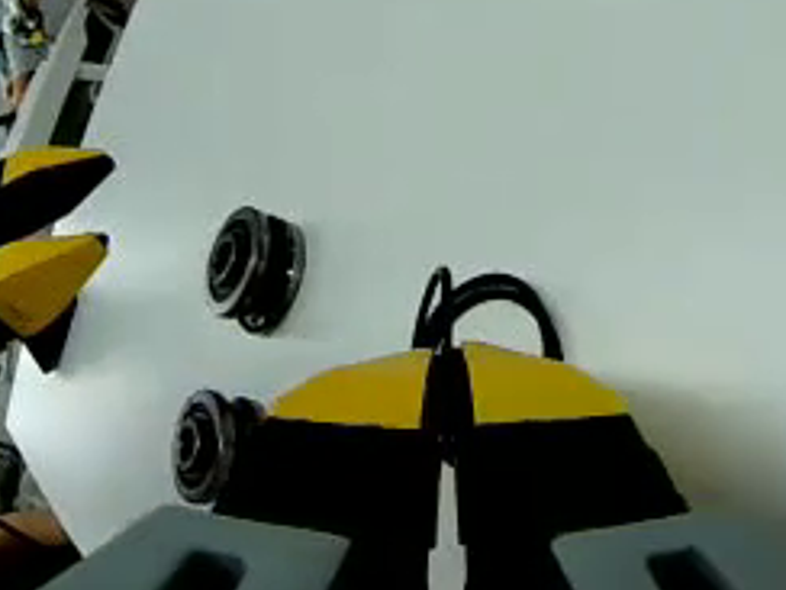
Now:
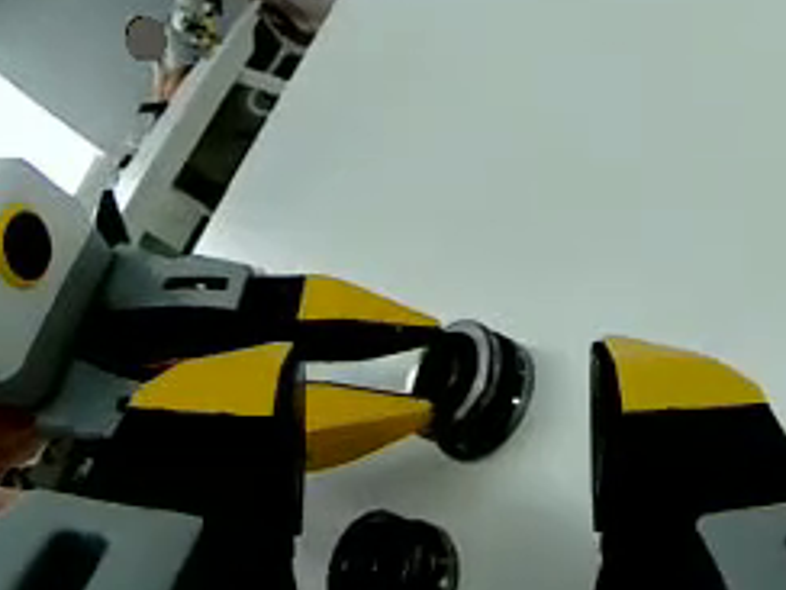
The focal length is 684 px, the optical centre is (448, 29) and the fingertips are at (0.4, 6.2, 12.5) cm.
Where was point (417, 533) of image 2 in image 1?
[228, 403]
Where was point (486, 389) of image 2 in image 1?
[258, 261]
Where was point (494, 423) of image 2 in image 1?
[273, 293]
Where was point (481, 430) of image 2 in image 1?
[263, 299]
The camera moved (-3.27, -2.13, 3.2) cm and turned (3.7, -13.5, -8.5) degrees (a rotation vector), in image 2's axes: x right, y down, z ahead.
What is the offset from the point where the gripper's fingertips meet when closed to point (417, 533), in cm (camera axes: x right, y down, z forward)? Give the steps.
In image 1: (228, 403)
Lens distortion: too large to triangulate
Depth by eye ≈ 15.5 cm
Right of the camera ≈ -0.9 cm
Down from the camera ≈ 14.3 cm
From the fingertips = (right, down, depth) − fingertips = (-0.9, 14.3, 15.5) − (0.4, 6.2, 12.5) = (-1.3, 8.1, 3.0) cm
Between the fingers? no
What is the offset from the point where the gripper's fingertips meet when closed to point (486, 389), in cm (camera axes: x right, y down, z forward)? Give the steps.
In image 1: (258, 261)
Lens distortion: too large to triangulate
Depth by eye ≈ 17.7 cm
Right of the camera ≈ 1.1 cm
Down from the camera ≈ 10.3 cm
From the fingertips = (right, down, depth) − fingertips = (1.1, 10.3, 17.7) − (0.4, 6.2, 12.5) = (0.7, 4.1, 5.2) cm
Between the fingers? no
